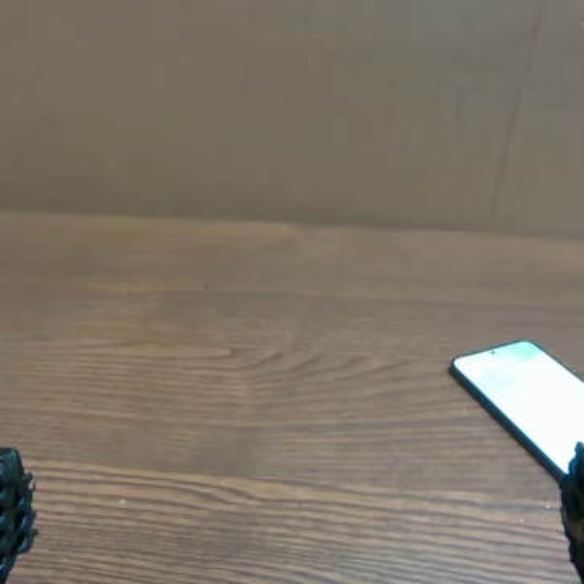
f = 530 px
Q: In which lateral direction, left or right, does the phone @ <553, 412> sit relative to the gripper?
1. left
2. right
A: 2. right
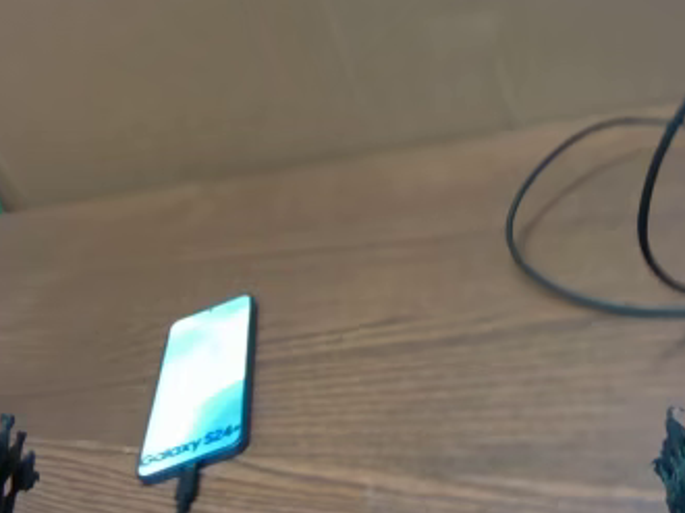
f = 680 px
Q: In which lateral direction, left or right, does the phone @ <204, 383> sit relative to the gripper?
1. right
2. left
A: 2. left
